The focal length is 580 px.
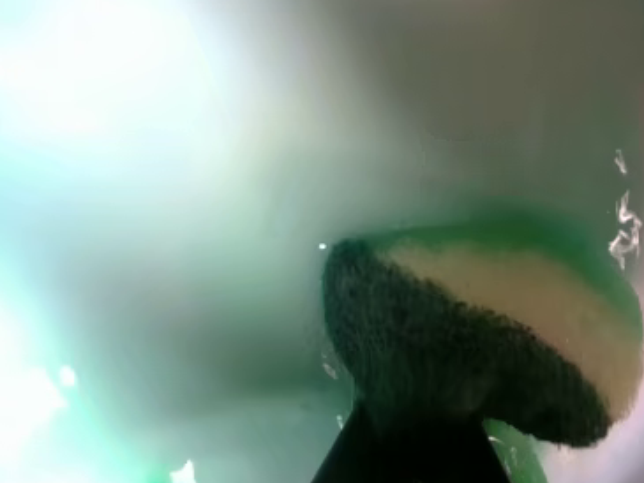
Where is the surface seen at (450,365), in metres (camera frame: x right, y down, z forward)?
(0.018, 0.017, 0.079)

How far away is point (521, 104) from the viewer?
0.08 meters

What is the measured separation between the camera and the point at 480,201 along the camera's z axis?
0.273 ft

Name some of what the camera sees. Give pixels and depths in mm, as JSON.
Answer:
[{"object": "green sponge", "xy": [484, 332], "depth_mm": 80}]

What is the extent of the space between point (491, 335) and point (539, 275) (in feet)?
0.04

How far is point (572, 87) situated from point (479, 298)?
3.3 centimetres

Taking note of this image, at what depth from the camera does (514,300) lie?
3.22 inches

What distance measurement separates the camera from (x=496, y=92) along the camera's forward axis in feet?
0.25

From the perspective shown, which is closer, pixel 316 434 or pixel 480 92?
pixel 480 92

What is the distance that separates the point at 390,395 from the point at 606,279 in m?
0.04

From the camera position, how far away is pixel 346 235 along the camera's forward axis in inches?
3.17

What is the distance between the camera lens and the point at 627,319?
0.10 m

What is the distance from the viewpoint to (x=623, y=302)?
0.313 feet

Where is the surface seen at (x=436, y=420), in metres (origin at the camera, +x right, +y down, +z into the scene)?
(0.016, 0.025, 0.078)

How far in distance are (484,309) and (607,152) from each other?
0.104 ft

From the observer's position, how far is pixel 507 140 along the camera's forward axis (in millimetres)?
79
